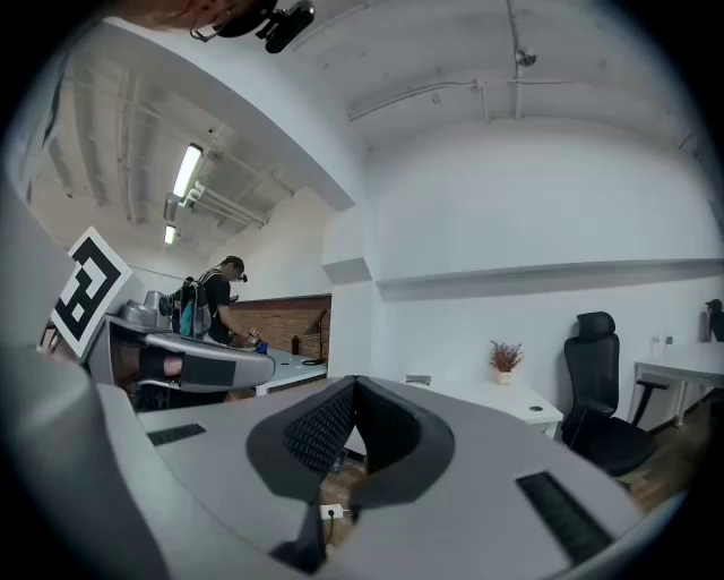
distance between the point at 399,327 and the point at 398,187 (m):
1.2
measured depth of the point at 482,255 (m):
1.0
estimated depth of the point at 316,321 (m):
1.5
